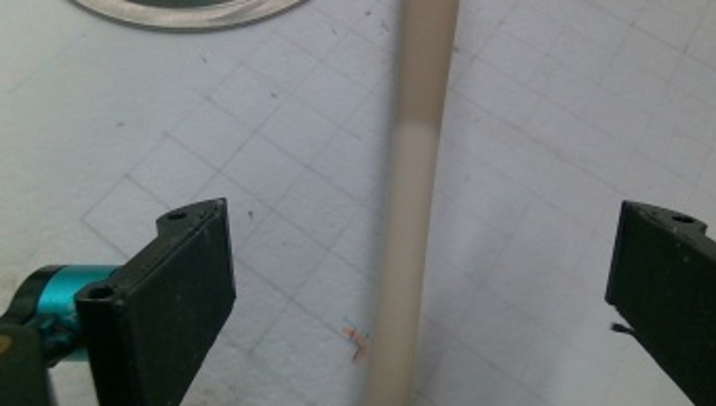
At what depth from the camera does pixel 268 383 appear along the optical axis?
132 mm

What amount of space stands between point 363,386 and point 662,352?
0.079 m

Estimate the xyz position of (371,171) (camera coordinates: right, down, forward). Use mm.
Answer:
(5, -11, 160)

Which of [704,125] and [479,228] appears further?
[704,125]

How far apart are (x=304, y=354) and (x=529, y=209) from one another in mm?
89

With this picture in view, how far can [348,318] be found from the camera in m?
0.140

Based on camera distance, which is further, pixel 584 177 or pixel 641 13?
pixel 641 13

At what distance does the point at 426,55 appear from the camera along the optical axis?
0.170 m

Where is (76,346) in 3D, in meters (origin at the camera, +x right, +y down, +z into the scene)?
(-0.041, 0.021, 0.067)

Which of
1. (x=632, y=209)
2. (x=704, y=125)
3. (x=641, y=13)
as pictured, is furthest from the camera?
(x=641, y=13)

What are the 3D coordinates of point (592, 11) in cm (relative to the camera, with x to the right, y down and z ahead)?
(10.3, -8.4, 19.4)

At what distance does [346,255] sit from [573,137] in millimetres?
97

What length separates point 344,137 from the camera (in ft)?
0.539

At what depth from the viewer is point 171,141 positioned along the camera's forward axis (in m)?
0.161

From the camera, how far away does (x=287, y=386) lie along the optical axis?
0.432ft

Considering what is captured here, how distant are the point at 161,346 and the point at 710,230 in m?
0.178

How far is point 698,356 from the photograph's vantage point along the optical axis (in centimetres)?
7.2

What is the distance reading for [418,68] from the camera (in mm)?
169

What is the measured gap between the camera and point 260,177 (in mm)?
157

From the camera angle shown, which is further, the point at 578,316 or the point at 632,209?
the point at 578,316

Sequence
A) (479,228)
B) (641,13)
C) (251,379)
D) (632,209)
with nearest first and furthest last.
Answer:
(632,209), (251,379), (479,228), (641,13)

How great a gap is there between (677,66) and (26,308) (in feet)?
0.750

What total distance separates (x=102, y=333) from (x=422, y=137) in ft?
0.400
